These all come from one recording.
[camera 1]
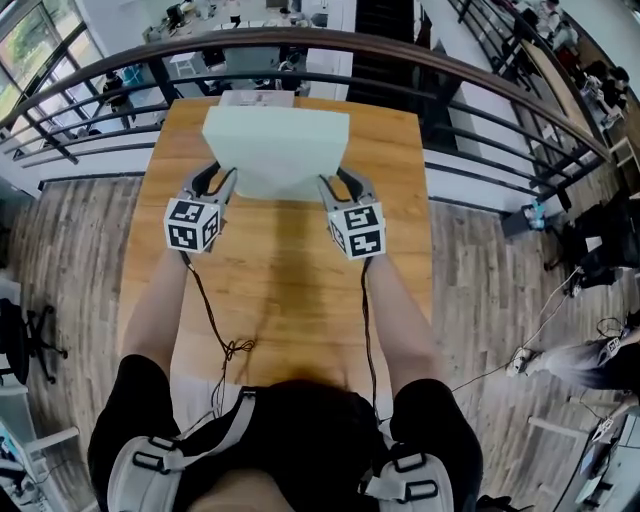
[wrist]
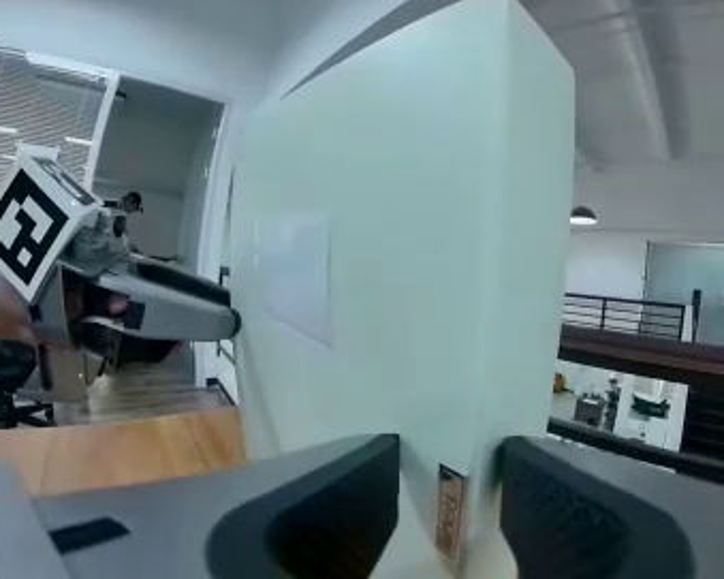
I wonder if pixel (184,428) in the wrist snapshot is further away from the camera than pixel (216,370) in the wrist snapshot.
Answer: No.
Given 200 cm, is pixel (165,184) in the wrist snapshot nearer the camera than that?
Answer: No.
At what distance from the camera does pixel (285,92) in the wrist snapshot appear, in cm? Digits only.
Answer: 201
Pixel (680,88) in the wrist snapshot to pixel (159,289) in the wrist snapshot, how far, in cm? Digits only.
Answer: 493
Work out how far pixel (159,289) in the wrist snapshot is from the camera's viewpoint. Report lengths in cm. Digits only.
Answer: 21
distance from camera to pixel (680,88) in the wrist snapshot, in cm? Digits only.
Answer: 220
